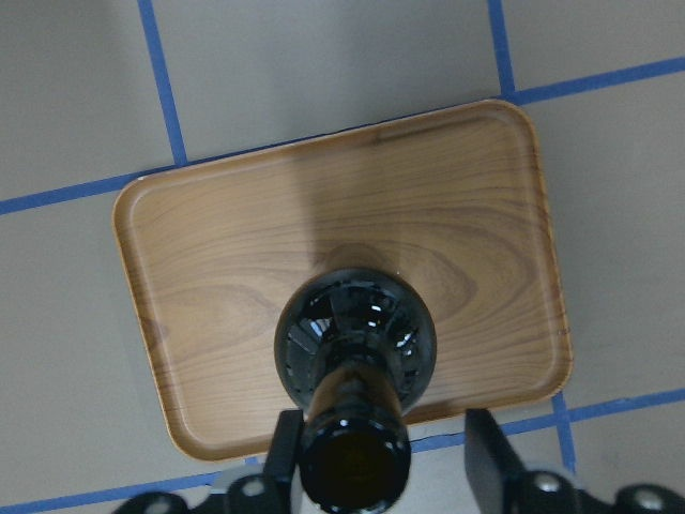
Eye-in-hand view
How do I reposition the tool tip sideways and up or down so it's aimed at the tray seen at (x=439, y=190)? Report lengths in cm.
5.6 right; 8.6 up
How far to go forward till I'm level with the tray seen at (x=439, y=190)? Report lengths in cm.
21.0
